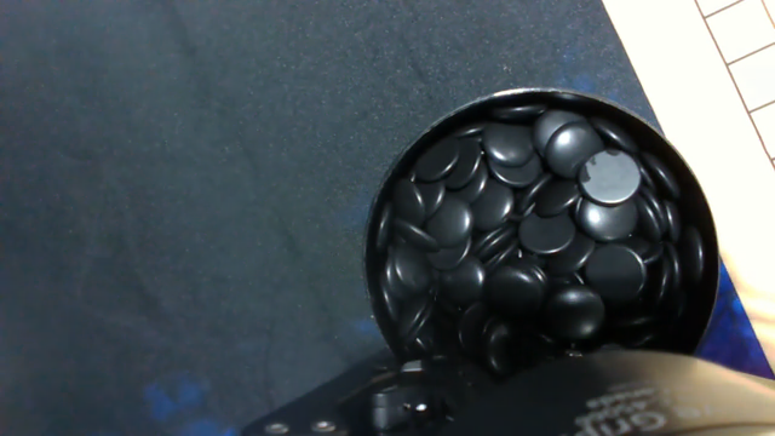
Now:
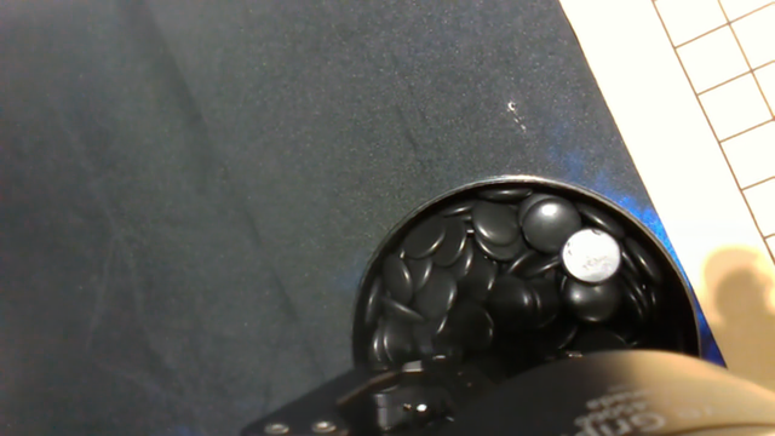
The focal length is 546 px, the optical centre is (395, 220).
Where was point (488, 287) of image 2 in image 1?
[504, 212]
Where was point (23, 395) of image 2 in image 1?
[12, 346]
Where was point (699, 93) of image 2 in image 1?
[706, 16]
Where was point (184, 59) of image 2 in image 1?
out of view
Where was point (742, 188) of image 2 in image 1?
[750, 110]
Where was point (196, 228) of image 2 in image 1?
[193, 166]
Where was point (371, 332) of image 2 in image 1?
[382, 261]
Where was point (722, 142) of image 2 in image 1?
[730, 64]
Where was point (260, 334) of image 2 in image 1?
[262, 274]
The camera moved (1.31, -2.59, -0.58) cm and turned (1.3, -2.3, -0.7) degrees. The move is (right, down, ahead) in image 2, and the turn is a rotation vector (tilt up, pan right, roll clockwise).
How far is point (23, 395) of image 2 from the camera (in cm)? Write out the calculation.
Same point in image 1: (12, 346)
Lens distortion: small
Without the rotation = (12, 346) rotated by (-1.3, 2.3, 0.7) degrees = (40, 351)
Parallax in y = 351 - 395 = -44 px
Pixels from centre = 351 - 220 = 131 px
Depth = (focal length · move down - pixels from centre · move ahead) / parallax = (546 · (-2.59) - 131 · (-0.58)) / (-44) = (-1414.14 - (-75.98)) / (-44) = -1338.16 / (-44) = 30.4 cm
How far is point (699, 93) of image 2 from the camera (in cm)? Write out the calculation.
Same point in image 1: (706, 16)
Lens distortion: small
Without the rotation = (706, 16) rotated by (-1.3, 2.3, 0.7) degrees = (735, 29)
Parallax in y = 29 - 93 = -64 px
Pixels from centre = 29 - 220 = -191 px
Depth = (focal length · move down - pixels from centre · move ahead) / parallax = (546 · (-2.59) - (-191) · (-0.58)) / (-64) = (-1414.14 - 110.78) / (-64) = -1524.92 / (-64) = 23.8 cm
